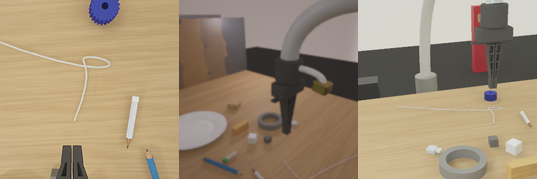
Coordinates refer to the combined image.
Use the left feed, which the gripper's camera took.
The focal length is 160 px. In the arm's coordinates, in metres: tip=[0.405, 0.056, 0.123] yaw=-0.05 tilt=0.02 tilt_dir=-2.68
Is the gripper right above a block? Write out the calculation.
Block: at (54, 173)
Where the gripper would land: (73, 118)
Error right in the picture ≈ -0.033 m
Error up in the picture ≈ -0.097 m
Picture right, in the arm's axes = (cos(yaw), sin(yaw)) = (cos(-0.05), sin(-0.05)) = (0.999, -0.050)
Picture up, in the arm's axes = (-sin(yaw), cos(yaw)) = (0.050, 0.999)
Move = error right × picture right + error up × picture up = -0.033 × (0.999, -0.050) + (-0.097) × (0.050, 0.999) = (-0.038, -0.095) m
Goal = tip + move = (0.405, 0.056) + (-0.038, -0.095) = (0.367, -0.039) m
Distance to move = √((-0.038)² + (-0.095)²) = 0.102 m
Lined up (within 0.02 m)? 0.102 ≥ 0.02, so no
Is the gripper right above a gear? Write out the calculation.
Gear: at (102, 13)
Where the gripper would land: (73, 118)
Error right in the picture ≈ 0.041 m
Error up in the picture ≈ 0.165 m
Picture right, in the arm's axes = (cos(yaw), sin(yaw)) = (cos(-0.05), sin(-0.05)) = (0.999, -0.050)
Picture up, in the arm's axes = (-sin(yaw), cos(yaw)) = (0.050, 0.999)
Move = error right × picture right + error up × picture up = 0.041 × (0.999, -0.050) + 0.165 × (0.050, 0.999) = (0.049, 0.163) m
Goal = tip + move = (0.405, 0.056) + (0.049, 0.163) = (0.454, 0.219) m
Distance to move = √(0.049² + 0.163²) = 0.170 m
Lined up (within 0.02 m)? 0.170 ≥ 0.02, so no
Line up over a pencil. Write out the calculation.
Pencil: at (132, 119)
Where the gripper would land: (73, 118)
Error right in the picture ≈ 0.098 m
Error up in the picture ≈ 0.002 m
Picture right, in the arm's axes = (cos(yaw), sin(yaw)) = (cos(-0.05), sin(-0.05)) = (0.999, -0.050)
Picture up, in the arm's axes = (-sin(yaw), cos(yaw)) = (0.050, 0.999)
Move = error right × picture right + error up × picture up = 0.098 × (0.999, -0.050) + 0.002 × (0.050, 0.999) = (0.098, -0.003) m
Goal = tip + move = (0.405, 0.056) + (0.098, -0.003) = (0.503, 0.053) m
Distance to move = √(0.098² + (-0.003)²) = 0.098 m
Lined up before moving (within 0.02 m)? 0.098 ≥ 0.02, so no
